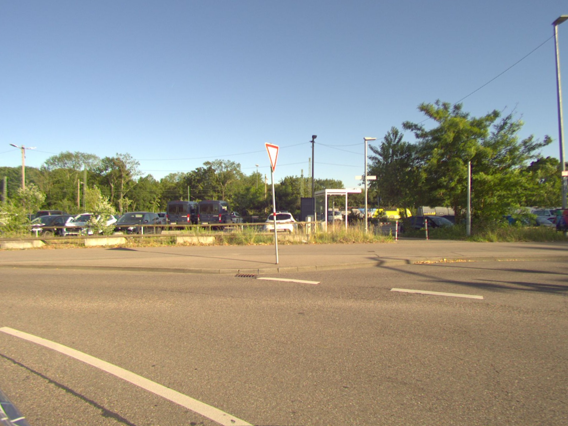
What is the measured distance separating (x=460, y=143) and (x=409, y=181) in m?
2.97

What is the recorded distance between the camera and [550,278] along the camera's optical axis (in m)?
7.74

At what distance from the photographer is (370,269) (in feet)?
31.0

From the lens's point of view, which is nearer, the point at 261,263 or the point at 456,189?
the point at 261,263

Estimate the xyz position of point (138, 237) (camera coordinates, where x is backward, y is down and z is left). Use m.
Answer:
(-15.66, 1.08, 6.55)

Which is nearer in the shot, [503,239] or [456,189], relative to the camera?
[503,239]

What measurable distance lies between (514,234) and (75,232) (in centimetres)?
2126

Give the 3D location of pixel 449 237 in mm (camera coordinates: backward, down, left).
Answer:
(-16424, 1065, -7491)

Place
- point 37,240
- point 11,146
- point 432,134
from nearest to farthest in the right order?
point 37,240, point 432,134, point 11,146

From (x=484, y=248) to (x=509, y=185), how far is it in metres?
6.35

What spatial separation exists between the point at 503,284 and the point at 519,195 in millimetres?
11559

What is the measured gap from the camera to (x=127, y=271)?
32.1ft

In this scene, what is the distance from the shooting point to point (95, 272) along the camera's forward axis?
9.72 meters

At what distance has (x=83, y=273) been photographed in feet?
31.6

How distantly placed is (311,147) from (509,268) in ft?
87.3

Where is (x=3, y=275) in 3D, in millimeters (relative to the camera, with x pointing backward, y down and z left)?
(-9501, 1671, 7751)

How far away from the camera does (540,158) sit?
17.2 m

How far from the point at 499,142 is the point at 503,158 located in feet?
2.97

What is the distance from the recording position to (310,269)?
9.24 metres

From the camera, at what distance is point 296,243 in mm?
14765

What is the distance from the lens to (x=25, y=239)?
55.0 feet

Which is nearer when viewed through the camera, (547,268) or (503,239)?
(547,268)

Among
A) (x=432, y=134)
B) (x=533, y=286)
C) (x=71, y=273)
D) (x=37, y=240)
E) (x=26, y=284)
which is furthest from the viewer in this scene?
(x=432, y=134)
